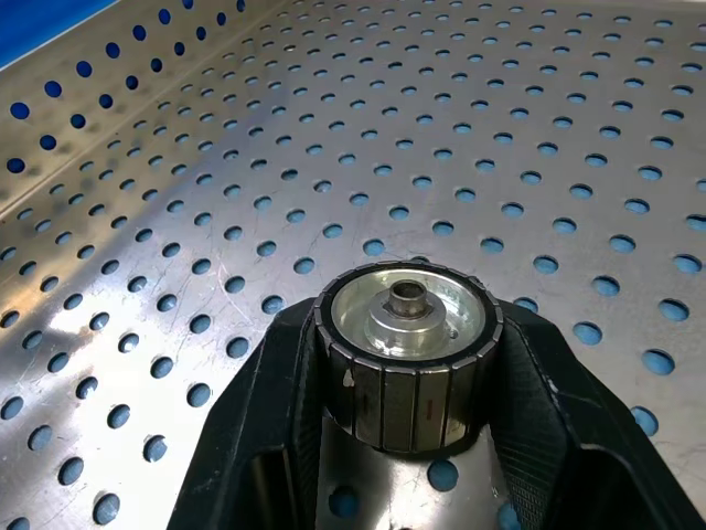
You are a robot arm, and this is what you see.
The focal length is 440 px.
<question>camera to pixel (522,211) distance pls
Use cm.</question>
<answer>13.5cm</answer>
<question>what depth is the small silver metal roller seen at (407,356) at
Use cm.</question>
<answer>7.7cm</answer>
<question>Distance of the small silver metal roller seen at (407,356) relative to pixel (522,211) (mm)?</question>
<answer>80mm</answer>
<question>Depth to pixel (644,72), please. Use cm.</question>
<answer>16.4cm</answer>
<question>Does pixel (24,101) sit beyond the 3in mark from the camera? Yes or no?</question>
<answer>Yes</answer>
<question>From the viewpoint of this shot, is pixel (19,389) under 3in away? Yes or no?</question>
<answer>No</answer>
